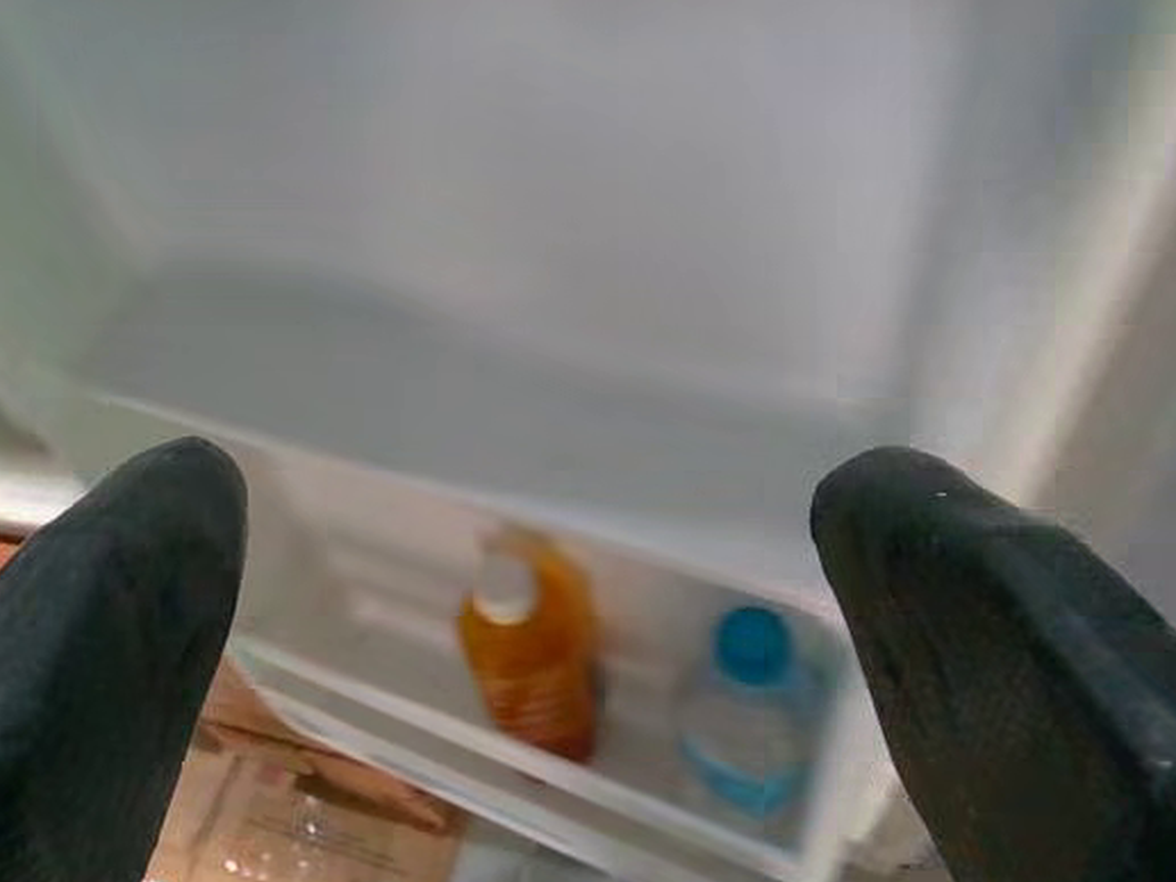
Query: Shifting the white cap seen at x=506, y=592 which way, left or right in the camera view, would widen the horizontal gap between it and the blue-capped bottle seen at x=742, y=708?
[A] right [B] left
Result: [B] left
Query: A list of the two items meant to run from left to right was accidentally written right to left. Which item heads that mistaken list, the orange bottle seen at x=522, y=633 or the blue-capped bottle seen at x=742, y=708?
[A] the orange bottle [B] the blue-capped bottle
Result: [B] the blue-capped bottle
